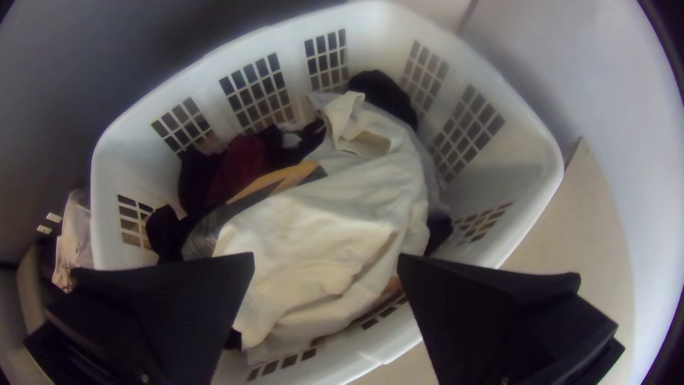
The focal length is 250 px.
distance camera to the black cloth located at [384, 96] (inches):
16
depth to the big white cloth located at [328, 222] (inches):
8
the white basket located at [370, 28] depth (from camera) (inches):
14
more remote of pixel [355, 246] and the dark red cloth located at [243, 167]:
dark red cloth located at [243, 167]
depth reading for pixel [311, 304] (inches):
8
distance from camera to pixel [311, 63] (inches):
14
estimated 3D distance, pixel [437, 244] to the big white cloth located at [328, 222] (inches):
8
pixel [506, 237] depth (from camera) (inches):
7
